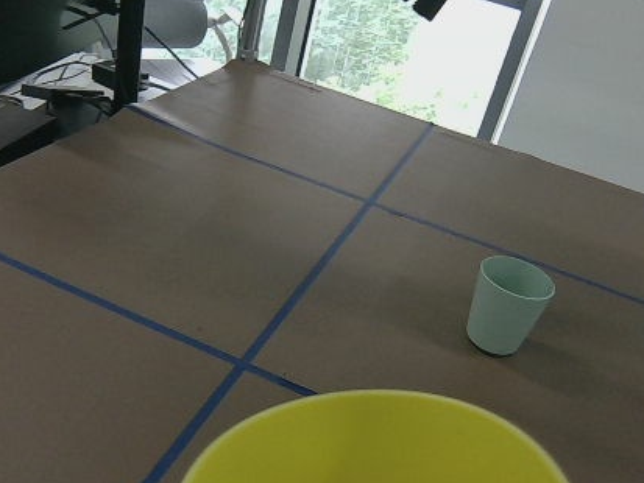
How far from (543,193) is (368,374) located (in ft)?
1.970

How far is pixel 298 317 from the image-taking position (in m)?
0.745

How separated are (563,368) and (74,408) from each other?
1.623 ft

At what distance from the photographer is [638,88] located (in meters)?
2.263

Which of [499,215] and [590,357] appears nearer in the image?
[590,357]

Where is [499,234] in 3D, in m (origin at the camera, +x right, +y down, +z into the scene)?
(0.248, -0.010, 1.010)

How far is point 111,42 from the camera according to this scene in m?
1.203

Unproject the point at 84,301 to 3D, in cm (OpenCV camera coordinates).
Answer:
(-22.6, 5.7, 69.1)

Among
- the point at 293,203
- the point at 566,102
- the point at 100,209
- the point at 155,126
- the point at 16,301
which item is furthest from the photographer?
the point at 566,102

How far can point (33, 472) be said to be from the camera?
519 mm

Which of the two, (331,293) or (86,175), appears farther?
(86,175)

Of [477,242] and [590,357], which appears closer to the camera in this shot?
[590,357]

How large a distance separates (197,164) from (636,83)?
5.793 ft

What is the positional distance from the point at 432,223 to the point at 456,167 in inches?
8.61

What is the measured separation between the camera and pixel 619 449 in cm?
68.3

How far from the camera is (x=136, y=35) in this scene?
113.8 centimetres

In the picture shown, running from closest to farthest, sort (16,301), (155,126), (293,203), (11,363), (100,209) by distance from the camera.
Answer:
(11,363), (16,301), (100,209), (293,203), (155,126)

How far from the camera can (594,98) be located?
7.610 feet

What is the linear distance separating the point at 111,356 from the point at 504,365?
0.392m

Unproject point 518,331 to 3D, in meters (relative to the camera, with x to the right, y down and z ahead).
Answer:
(0.202, 0.092, 0.747)

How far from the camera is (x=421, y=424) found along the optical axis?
202 mm

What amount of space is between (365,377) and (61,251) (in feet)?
1.110

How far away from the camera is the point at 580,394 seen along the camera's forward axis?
2.433ft
